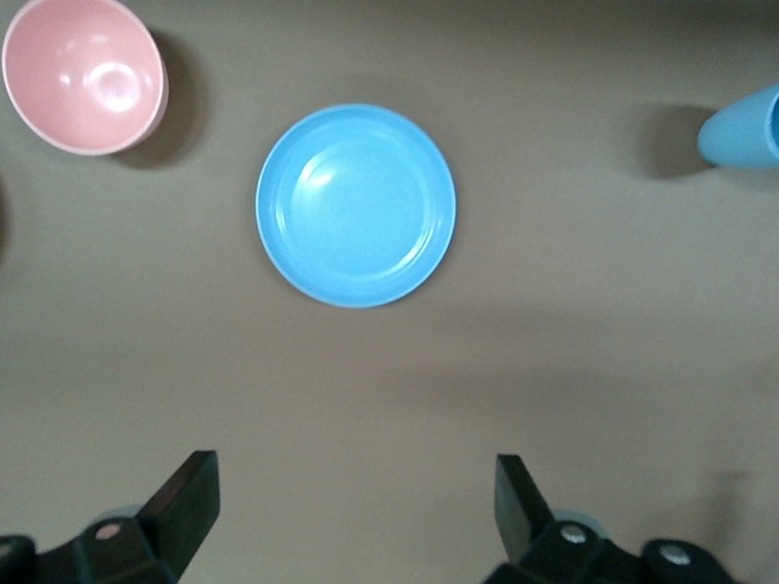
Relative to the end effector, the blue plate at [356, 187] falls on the left.
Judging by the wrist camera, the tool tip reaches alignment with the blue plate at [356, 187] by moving up.
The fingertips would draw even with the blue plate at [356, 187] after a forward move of 13.3 inches.
